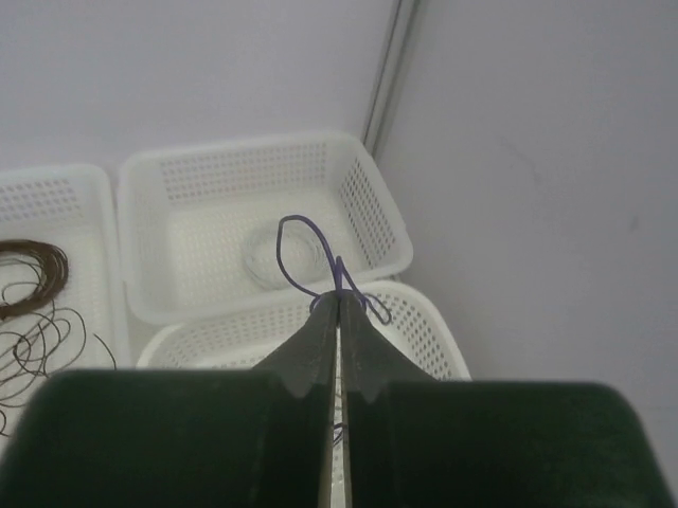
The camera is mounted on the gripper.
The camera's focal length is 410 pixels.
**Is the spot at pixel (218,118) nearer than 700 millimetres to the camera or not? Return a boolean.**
True

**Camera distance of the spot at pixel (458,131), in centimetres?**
47.5 centimetres.

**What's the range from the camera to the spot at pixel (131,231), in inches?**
19.8 inches.

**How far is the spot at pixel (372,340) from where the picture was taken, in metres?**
0.099 metres.

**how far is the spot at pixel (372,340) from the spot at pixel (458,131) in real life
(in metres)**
0.432 metres.

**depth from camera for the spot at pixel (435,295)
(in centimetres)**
58.5 centimetres.

